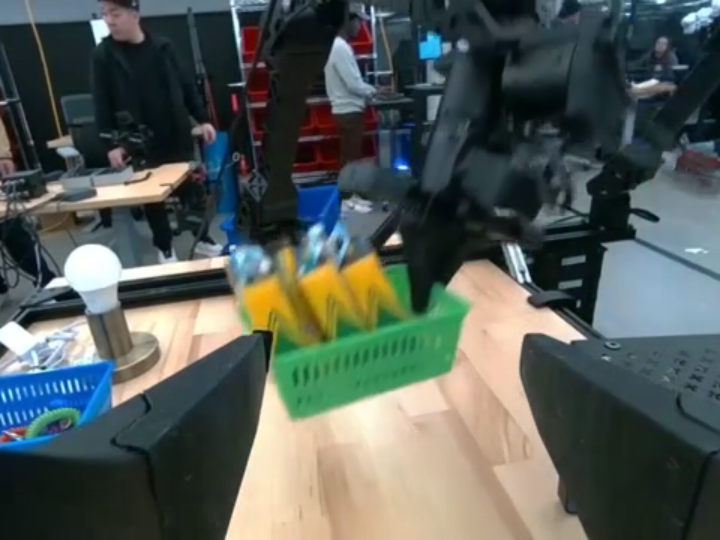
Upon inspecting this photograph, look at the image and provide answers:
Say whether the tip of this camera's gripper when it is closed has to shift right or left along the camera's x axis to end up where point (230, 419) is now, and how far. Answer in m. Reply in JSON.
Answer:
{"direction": "left", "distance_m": 0.031}

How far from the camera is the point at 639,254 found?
9.299ft

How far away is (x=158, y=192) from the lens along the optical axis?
5.804ft

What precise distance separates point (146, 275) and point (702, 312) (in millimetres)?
2348

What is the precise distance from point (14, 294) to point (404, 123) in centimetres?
311.5

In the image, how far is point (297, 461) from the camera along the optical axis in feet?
1.379

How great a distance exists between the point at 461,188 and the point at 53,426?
404 millimetres

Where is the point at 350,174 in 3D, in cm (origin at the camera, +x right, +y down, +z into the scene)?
(-0.7, -6.9, 35.1)

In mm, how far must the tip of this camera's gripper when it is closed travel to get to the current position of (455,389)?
410

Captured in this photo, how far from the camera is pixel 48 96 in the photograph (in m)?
3.694

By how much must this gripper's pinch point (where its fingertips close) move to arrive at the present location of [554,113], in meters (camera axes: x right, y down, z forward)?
(0.121, -0.125, 0.217)

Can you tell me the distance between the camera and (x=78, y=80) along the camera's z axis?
3674 millimetres

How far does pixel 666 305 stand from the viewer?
2.281 meters

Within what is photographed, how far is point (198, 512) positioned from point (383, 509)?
0.331 meters

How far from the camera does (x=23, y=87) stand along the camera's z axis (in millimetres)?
3648

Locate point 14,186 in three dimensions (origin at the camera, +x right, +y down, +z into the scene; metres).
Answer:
(-1.353, -0.326, 1.864)

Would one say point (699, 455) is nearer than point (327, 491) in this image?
Yes

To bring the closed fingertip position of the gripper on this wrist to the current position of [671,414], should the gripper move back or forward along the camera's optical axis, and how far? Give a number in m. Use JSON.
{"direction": "back", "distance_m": 0.042}

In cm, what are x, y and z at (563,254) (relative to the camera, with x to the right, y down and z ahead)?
(34.8, -2.7, 83.5)

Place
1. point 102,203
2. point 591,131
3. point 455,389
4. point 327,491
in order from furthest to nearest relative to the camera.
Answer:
1. point 102,203
2. point 455,389
3. point 327,491
4. point 591,131

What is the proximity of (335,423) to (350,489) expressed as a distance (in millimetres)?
84

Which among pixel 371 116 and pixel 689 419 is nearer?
pixel 689 419

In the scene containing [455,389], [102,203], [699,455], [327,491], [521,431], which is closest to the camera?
[699,455]

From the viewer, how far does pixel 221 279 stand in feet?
2.562

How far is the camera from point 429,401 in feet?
1.590

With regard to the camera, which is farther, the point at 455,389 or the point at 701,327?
the point at 701,327
